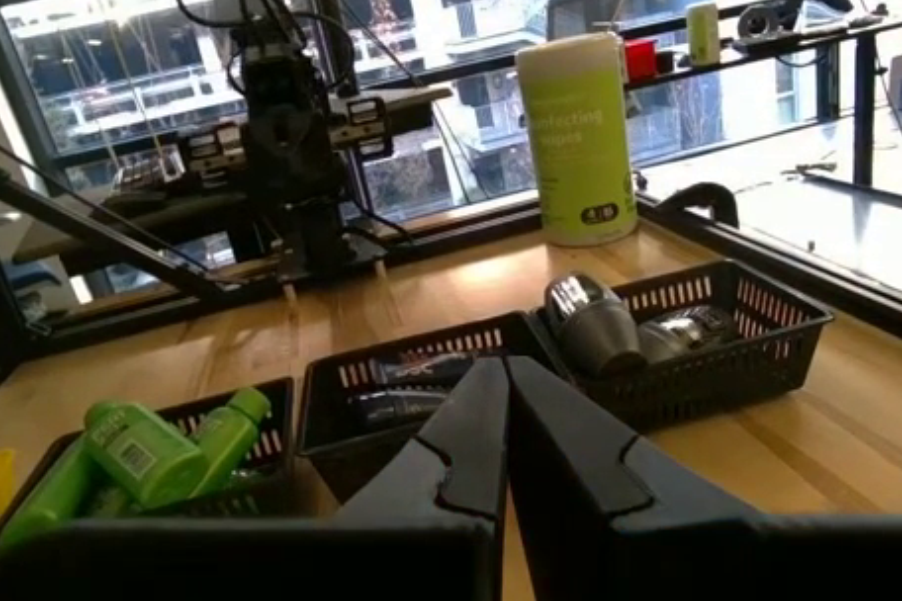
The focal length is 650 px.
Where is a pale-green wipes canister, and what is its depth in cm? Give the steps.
Location: (568, 70)
Endpoints: (567, 39), (596, 245)
Span in the image = √((596 - 567)² + (245 - 39)²) = 208 px
Real span ≈ 21.0 cm
Depth = focal length · real span / span in the image = 650 · 21.0 / 208 = 65.6 cm
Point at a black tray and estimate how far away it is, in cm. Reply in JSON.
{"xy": [262, 499], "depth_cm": 32.6}
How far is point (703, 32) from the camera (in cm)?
232.8
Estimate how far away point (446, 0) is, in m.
3.490
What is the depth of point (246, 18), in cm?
59.8
